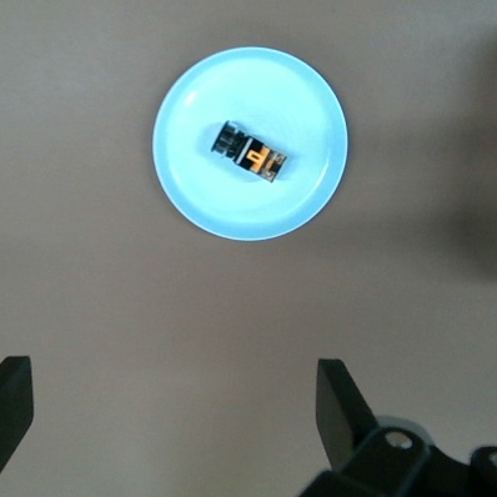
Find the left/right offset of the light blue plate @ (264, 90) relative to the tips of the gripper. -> Right by 6.6 centimeters
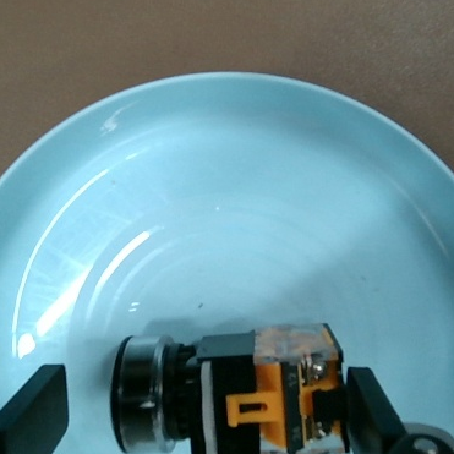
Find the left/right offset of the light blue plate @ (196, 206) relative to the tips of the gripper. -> Left by 0.3 centimeters
